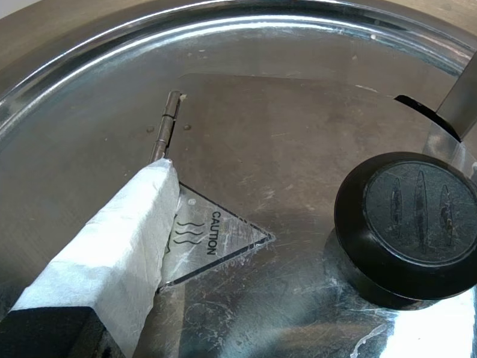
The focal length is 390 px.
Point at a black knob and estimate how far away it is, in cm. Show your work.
Pixel: (412, 211)
Opposite edges: (390, 153), (439, 298)
Apparent span = sqrt((439 - 390)**2 + (298 - 153)**2) = 153 px
Real span ~ 4.3 cm
Depth = focal length * real span / apparent span = 390 * 4.3 / 153 = 11.0 cm
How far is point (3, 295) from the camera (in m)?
0.117
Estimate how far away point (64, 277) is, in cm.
8.9
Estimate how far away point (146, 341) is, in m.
0.111
